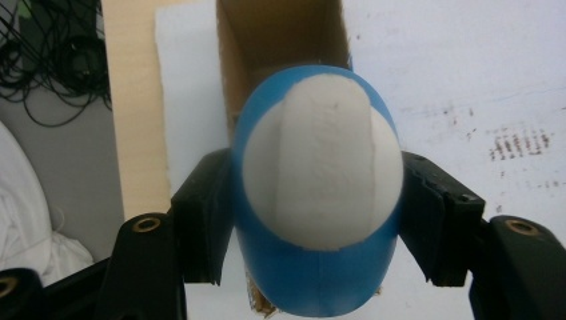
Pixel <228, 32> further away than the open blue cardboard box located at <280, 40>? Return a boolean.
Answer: False
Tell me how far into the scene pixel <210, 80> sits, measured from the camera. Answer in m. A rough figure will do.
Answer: I'd say 0.40 m.
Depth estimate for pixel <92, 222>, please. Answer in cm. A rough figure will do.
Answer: It's 109 cm away.
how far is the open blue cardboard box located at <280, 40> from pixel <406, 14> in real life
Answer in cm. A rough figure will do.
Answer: They're about 19 cm apart.
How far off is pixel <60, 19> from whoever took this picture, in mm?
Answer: The depth is 1064 mm.
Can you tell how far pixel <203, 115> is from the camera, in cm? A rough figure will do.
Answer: The camera is 40 cm from pixel <203, 115>.
